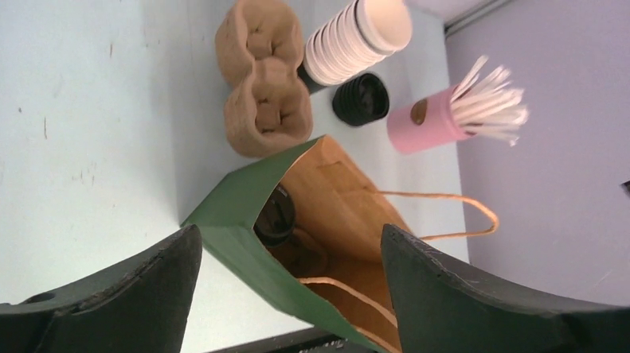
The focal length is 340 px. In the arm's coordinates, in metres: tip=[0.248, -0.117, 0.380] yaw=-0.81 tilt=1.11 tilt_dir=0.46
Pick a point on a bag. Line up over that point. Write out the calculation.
Bag: at (342, 246)
Going straight down, the gripper lands at: (151, 240)
Gap right in the picture ≈ 0.222 m
Gap up in the picture ≈ -0.009 m
Picture right, in the arm's axes = (cos(yaw), sin(yaw)) = (cos(-0.81), sin(-0.81)) = (0.689, -0.724)
Picture up, in the arm's axes = (-sin(yaw), cos(yaw)) = (0.724, 0.689)
Move = gap right × picture right + gap up × picture up = 0.222 × (0.689, -0.724) + (-0.009) × (0.724, 0.689) = (0.146, -0.167) m
Target = tip + move = (0.248, -0.117) + (0.146, -0.167) = (0.394, -0.284) m
Distance to move = √(0.146² + (-0.167)²) = 0.222 m
Already lined up (within 0.02 m)? 0.222 ≥ 0.02, so no
